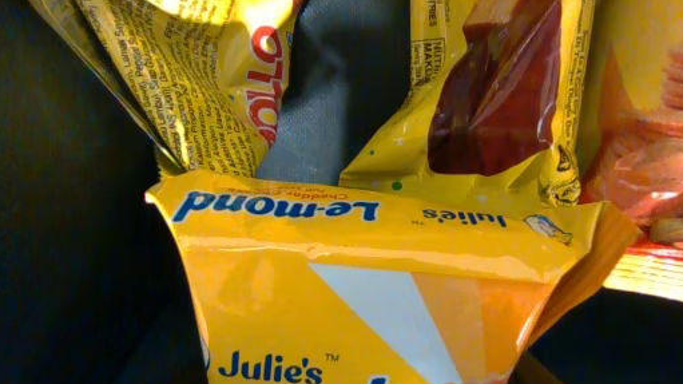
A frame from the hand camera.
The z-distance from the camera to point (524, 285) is 6.0 cm.
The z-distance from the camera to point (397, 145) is 8.7 cm.
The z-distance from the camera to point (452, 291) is 6.1 cm.
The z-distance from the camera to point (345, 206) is 6.6 cm.
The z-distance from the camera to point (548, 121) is 7.5 cm.
